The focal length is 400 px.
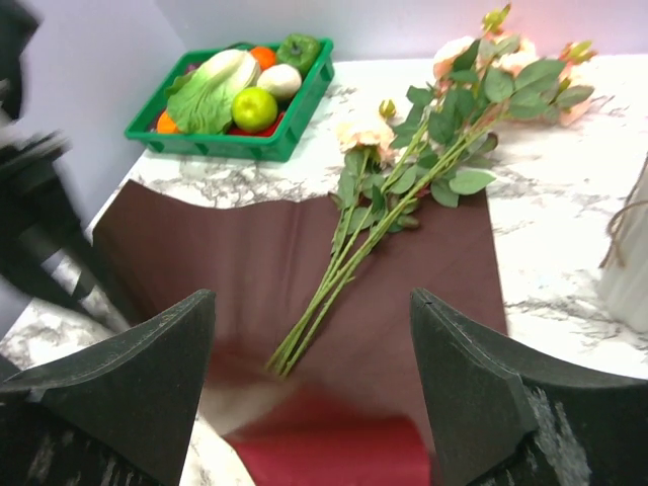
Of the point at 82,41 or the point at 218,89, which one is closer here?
the point at 218,89

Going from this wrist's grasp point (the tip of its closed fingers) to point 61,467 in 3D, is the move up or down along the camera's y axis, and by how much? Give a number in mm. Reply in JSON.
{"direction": "down", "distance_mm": 18}

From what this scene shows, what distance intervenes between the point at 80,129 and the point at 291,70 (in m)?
0.422

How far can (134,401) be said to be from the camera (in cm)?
8.7

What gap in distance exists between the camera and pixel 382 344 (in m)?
0.434

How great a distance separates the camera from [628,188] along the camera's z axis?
43.2cm

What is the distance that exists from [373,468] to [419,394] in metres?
0.082

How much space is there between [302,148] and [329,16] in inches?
9.24

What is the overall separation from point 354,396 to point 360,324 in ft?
0.260

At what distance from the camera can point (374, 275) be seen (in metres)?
0.483

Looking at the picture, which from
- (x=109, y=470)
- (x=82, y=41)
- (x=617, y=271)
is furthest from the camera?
(x=82, y=41)

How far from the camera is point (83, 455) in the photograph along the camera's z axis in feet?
0.229

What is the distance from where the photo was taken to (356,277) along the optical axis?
1.605 feet

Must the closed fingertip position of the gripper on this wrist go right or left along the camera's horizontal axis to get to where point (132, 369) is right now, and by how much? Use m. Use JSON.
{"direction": "left", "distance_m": 0.037}

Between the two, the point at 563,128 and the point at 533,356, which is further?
the point at 563,128

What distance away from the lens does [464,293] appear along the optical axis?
1.425 ft

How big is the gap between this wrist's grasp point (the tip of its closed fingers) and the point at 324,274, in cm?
34.8

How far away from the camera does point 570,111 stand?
0.481 m

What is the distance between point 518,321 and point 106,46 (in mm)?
835

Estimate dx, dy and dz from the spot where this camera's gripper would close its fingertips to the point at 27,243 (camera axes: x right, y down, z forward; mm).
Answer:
(-166, -21, 77)

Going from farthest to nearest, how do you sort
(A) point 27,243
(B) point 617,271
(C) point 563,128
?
(C) point 563,128 > (B) point 617,271 > (A) point 27,243

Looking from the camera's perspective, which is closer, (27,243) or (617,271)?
(27,243)

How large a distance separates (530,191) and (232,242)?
40.8 cm

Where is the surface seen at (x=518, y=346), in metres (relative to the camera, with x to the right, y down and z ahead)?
(0.043, 0.023, 0.089)

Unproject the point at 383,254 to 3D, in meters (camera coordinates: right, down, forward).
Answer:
(0.070, 0.012, 0.495)

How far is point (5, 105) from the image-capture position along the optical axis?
0.822ft

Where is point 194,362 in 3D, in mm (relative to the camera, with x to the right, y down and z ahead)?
(-42, 37, 125)
